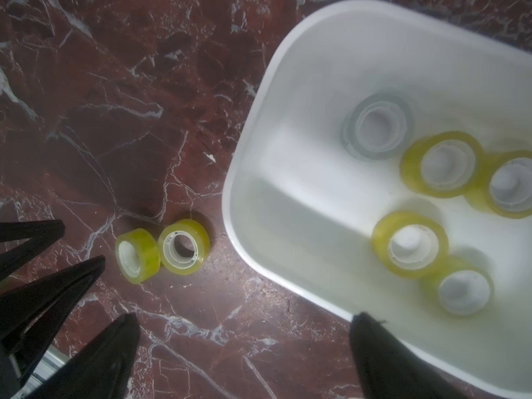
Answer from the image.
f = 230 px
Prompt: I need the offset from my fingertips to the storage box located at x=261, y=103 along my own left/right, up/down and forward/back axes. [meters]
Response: Estimate: 0.010 metres right, 0.073 metres up and 0.086 metres forward.

